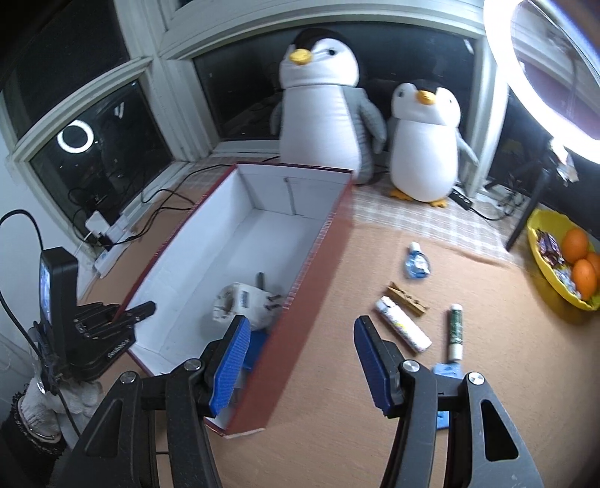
Range to pixel x=176, y=379? A rough figure will do.
7 centimetres

In this image, which is closer: pixel x=215, y=103 or pixel x=160, y=304?
pixel x=160, y=304

Range to pixel x=314, y=315? A rough figure will do.
27 centimetres

So how far away from us is pixel x=341, y=433 in this picture? A rough figure will do.
19 centimetres

whats closer to the camera pixel x=404, y=237 or pixel x=320, y=334
pixel x=320, y=334

